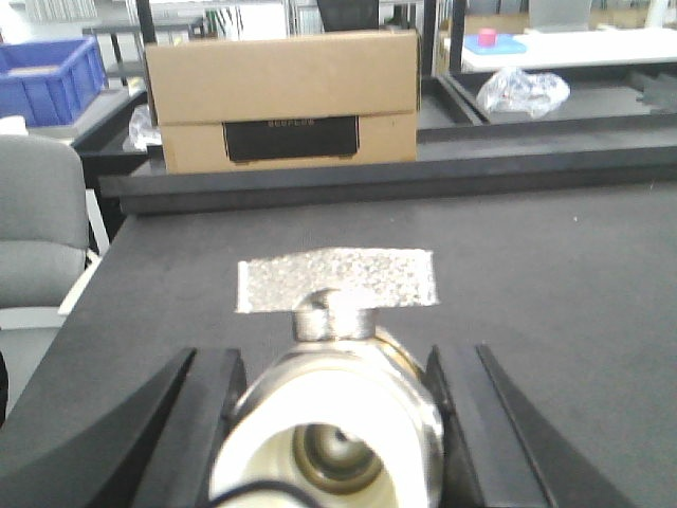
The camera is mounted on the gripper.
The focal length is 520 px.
Is the separation between the spot at [132, 124] and the camera under 200 centimetres? Yes
Is the separation between the spot at [223, 287] and the camera under 50 centimetres? No
Is the separation between the spot at [330, 176] and the camera under 50 centimetres? No
Is the separation between the spot at [591, 342] and the camera under 27 centimetres? No
